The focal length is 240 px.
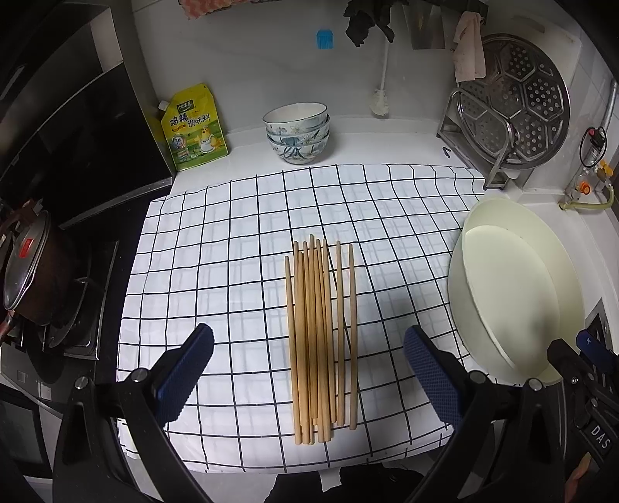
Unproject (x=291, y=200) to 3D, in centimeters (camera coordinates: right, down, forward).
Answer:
(-2.8, -9.7, 37.9)

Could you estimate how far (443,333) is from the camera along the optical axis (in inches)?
10.31

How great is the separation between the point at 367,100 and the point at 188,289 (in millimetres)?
522

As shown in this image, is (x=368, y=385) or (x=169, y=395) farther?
(x=368, y=385)

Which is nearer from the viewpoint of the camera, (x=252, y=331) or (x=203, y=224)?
(x=252, y=331)

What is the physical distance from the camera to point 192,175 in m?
0.446

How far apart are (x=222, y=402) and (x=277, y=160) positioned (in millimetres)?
430

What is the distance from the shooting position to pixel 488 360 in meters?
0.190

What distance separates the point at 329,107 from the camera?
44.9cm

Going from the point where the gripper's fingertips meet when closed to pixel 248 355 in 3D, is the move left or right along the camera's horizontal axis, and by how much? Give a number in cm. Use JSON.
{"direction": "left", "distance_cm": 7.2}

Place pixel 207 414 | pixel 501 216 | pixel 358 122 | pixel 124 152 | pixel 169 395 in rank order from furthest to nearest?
pixel 358 122 → pixel 124 152 → pixel 501 216 → pixel 207 414 → pixel 169 395

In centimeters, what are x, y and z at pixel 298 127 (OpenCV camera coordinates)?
(-1.7, -21.6, 34.4)

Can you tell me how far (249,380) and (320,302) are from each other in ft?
0.422

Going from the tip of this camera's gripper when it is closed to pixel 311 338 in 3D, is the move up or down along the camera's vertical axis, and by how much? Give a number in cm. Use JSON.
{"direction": "down", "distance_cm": 5.7}

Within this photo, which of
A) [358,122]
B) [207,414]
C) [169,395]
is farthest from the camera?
[358,122]

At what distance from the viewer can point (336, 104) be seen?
0.442m

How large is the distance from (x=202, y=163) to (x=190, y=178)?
0.047m

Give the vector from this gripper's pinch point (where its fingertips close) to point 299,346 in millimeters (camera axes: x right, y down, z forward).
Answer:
(-10, 65, 130)

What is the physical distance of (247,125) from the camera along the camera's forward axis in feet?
1.487

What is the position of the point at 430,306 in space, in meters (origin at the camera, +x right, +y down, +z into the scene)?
(0.162, 0.062, 0.282)

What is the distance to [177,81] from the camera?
1.054 ft

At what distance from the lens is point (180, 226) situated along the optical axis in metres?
0.362

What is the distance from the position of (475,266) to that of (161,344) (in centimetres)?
45.4

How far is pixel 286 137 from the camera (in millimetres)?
362

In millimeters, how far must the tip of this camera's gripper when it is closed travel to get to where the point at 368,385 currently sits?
166

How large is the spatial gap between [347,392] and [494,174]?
0.498 meters

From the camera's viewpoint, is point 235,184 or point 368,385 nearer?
point 368,385
